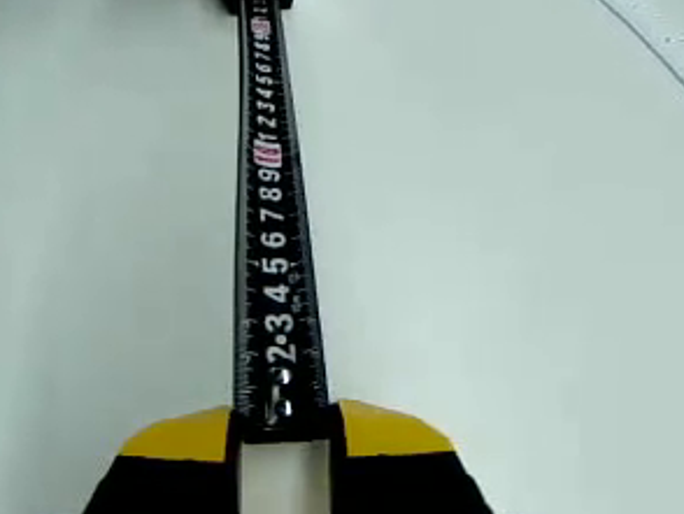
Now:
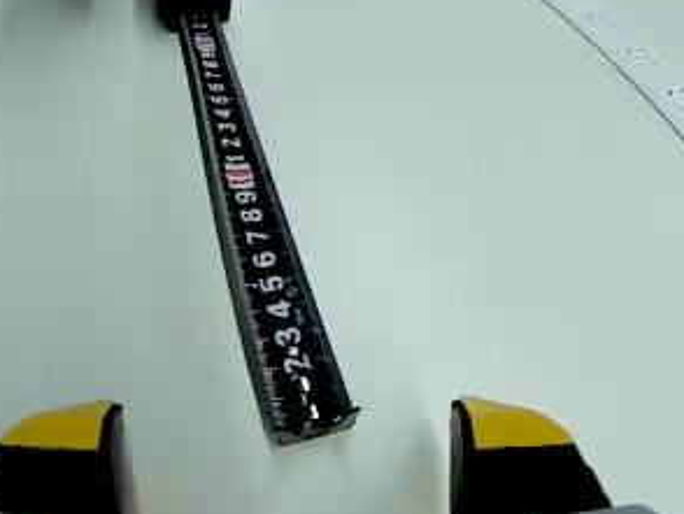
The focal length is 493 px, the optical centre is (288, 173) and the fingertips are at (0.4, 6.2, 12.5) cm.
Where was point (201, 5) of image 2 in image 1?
out of view
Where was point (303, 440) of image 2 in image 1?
[274, 437]
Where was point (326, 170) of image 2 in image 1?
[370, 166]
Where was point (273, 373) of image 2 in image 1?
[251, 358]
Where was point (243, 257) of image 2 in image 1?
[251, 232]
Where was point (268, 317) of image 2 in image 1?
[263, 299]
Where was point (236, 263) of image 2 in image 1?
[243, 239]
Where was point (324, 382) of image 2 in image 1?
[306, 378]
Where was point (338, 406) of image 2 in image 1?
[315, 405]
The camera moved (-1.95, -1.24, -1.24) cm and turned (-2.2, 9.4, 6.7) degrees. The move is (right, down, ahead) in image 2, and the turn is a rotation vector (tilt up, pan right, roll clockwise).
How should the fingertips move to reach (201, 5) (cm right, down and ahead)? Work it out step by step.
In image 1: out of view, so can't triangulate
Depth by eye ~ 26.6 cm
Right of the camera ~ -5.0 cm
Down from the camera ~ -9.6 cm
Offset = (right, down, depth) - fingertips = (-5.0, -9.6, 26.6) - (0.4, 6.2, 12.5) = (-5.4, -15.8, 14.1) cm
Between the fingers? no
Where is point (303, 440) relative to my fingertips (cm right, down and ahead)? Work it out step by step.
In image 1: (274, 437)
Lens distortion: large, but it has little effect on this depth
Without the rotation = (274, 437) rotated by (2.2, -9.4, -6.7) degrees = (223, 421)
Disparity in x = 223 - 303 = -80 px
Pixels from centre = 223 - 288 = -65 px
Depth = (focal length * move right - pixels from centre * move ahead) / disparity = (493 * (-1.95) - (-65) * (-1.24)) / (-80) = (-961.35 - 80.6) / (-80) = -1041.95 / (-80) = 13.0 cm
Right of the camera ~ 0.4 cm
Down from the camera ~ 7.9 cm
Offset = (right, down, depth) - fingertips = (0.4, 7.9, 13.0) - (0.4, 6.2, 12.5) = (0.0, 1.7, 0.5) cm
Between the fingers? maybe
